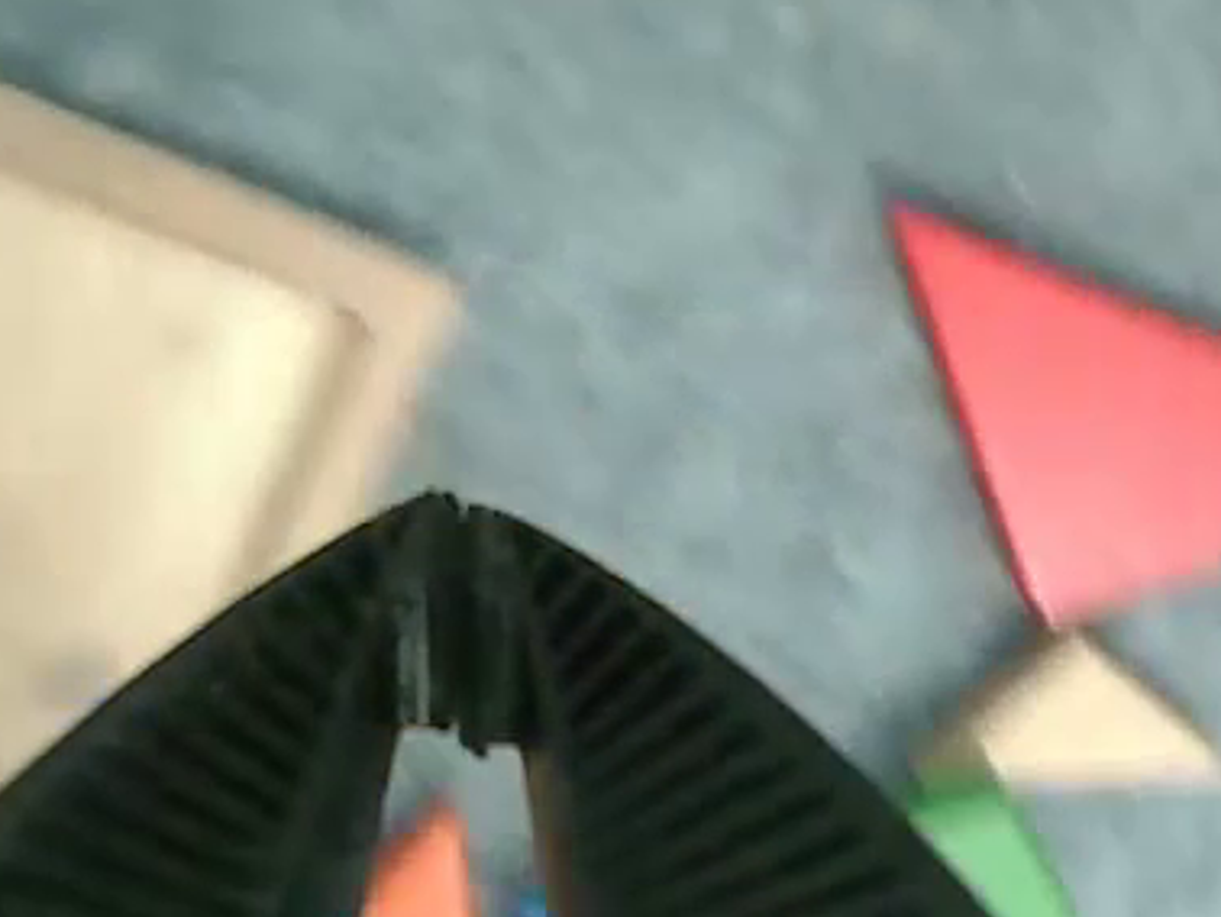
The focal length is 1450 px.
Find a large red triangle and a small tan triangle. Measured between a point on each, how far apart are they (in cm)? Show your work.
Large red triangle: pixel (1148, 450), depth ≈ 21.1 cm
Small tan triangle: pixel (1070, 724), depth ≈ 22.1 cm
Gap across the image ≈ 4.3 cm
Depth gap = 22.1 - 21.1 = 1.0 cm
Total distance = √(gap across the image² + depth gap²) = √(4.3² + 1.0²) = 4.4 cm
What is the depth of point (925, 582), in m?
0.226
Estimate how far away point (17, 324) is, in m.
0.215
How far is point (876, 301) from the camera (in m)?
0.215
